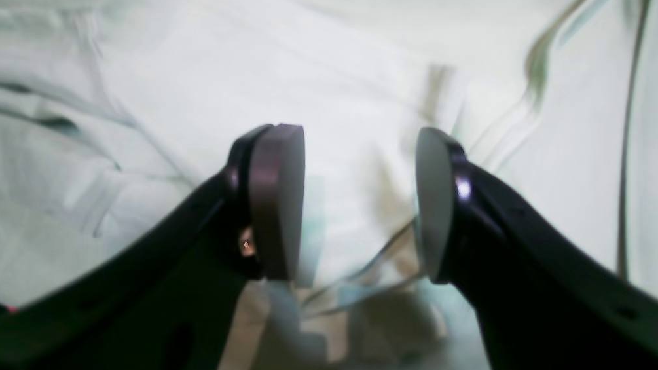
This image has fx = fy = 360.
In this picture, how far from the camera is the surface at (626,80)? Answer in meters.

0.144 m.

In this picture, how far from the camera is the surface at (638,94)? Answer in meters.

0.141 m.

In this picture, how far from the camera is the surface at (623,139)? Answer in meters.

0.143 m.

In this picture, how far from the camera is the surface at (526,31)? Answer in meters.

0.156 m.

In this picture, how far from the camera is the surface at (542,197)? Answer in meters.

0.143 m.

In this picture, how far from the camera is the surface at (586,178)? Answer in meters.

0.144 m.

